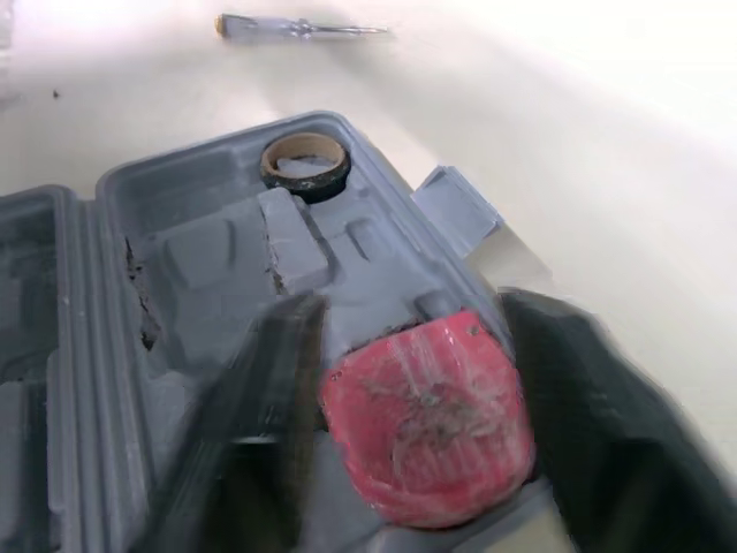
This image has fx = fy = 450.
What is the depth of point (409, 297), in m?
0.167
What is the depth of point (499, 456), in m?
0.118
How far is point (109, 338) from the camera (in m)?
0.155
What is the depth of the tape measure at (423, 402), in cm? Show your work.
Real size ~ 5.5 cm
Endpoints: (393, 333), (473, 517)
Size in pixels = sqrt((473 - 393)**2 + (517 - 333)**2) = 201 px
Distance from the camera = focal length * real size / size in pixels = 450 * 5.5 / 201 = 12.3 cm
